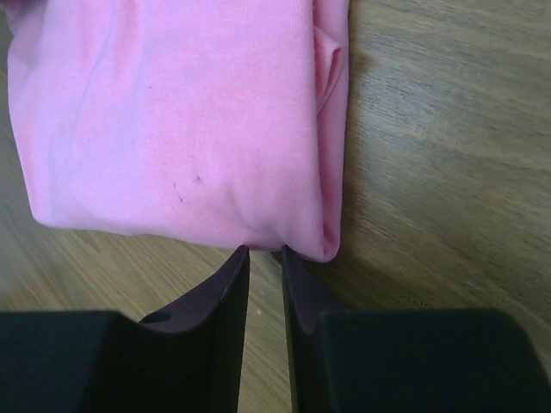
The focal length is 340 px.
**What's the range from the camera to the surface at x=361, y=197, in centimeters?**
13.0 centimeters.

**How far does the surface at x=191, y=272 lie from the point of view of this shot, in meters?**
0.194 meters.

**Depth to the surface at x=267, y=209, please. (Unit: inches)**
5.1 inches.

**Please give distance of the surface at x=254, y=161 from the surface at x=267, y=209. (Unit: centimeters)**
1.9 centimeters.

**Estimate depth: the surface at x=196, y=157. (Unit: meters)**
0.141 meters.

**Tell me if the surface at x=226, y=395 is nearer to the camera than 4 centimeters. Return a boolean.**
False

